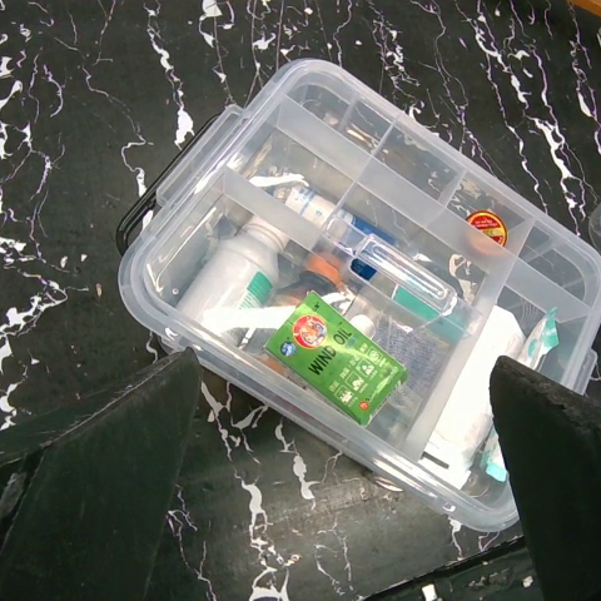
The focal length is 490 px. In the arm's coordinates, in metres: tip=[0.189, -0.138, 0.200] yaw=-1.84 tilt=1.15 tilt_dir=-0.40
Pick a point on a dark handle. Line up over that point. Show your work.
Dark handle: at (122, 232)
Going straight down, the gripper lands at: (303, 385)
Error right in the picture ~ -0.101 m
Error up in the picture ~ 0.109 m
Picture right, in the arm's axes = (cos(yaw), sin(yaw)) = (cos(-1.84), sin(-1.84)) = (-0.266, -0.964)
Picture up, in the arm's axes = (-sin(yaw), cos(yaw)) = (0.964, -0.266)
Move = error right * picture right + error up * picture up = -0.101 * (-0.266, -0.964) + 0.109 * (0.964, -0.266) = (0.132, 0.068) m
New position = tip + move = (0.189, -0.138) + (0.132, 0.068) = (0.321, -0.070) m
Distance to move = sqrt(0.132**2 + 0.068**2) = 0.148 m
Lined up before the move (within 0.02 m)? 0.148 >= 0.02, so no
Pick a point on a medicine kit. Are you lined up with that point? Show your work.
Medicine kit: at (341, 266)
Going straight down, the gripper lands at: (303, 385)
Error right in the picture ~ 0.021 m
Error up in the picture ~ 0.062 m
Picture right, in the arm's axes = (cos(yaw), sin(yaw)) = (cos(-1.84), sin(-1.84)) = (-0.266, -0.964)
Picture up, in the arm's axes = (-sin(yaw), cos(yaw)) = (0.964, -0.266)
Move = error right * picture right + error up * picture up = 0.021 * (-0.266, -0.964) + 0.062 * (0.964, -0.266) = (0.054, -0.037) m
New position = tip + move = (0.189, -0.138) + (0.054, -0.037) = (0.243, -0.175) m
Distance to move = sqrt(0.054**2 + (-0.037)**2) = 0.065 m
Lined up (within 0.02 m)? 0.065 >= 0.02, so no
